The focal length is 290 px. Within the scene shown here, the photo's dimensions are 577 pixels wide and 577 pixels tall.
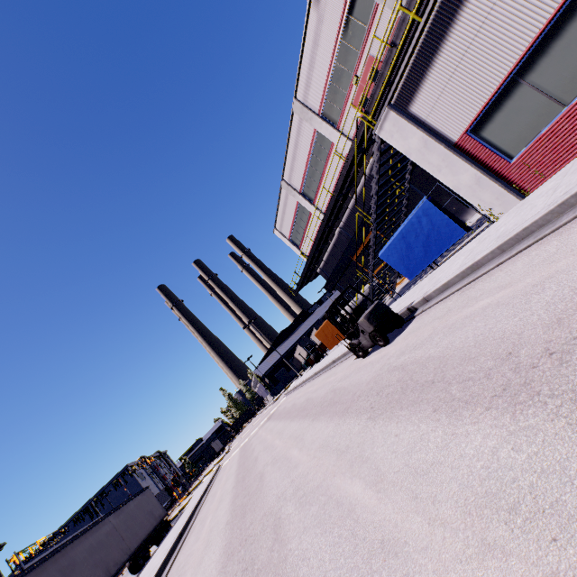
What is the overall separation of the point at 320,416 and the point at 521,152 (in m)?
9.42

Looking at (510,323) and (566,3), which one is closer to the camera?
(510,323)

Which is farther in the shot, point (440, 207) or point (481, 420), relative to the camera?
point (440, 207)

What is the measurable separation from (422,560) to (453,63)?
1014cm

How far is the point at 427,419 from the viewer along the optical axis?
3574mm

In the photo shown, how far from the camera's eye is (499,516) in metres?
1.88

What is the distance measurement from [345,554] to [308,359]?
36.5 metres

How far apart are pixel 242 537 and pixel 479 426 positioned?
578 centimetres

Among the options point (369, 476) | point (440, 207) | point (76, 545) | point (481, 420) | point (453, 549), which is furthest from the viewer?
point (76, 545)

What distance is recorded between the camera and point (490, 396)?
9.56 feet

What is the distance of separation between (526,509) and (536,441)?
0.52m

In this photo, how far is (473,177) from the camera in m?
8.70

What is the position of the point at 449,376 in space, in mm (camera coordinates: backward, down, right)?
(-3998, 1218, 2230)

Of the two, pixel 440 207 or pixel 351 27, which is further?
pixel 351 27

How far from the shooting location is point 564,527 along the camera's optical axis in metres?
1.54

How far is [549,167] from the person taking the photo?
7.50 m

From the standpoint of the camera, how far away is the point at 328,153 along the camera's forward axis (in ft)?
74.6

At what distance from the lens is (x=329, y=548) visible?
10.4 feet

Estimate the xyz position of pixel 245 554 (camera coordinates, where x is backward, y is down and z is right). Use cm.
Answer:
(-514, 473, -76)

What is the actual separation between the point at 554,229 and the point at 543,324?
2.90m

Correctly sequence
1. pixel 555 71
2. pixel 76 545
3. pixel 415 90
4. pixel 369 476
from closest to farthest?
pixel 369 476, pixel 555 71, pixel 415 90, pixel 76 545

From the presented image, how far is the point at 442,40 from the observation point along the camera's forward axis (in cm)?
742

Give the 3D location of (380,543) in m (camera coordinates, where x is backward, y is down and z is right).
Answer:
(-2.59, 2.28, 0.82)
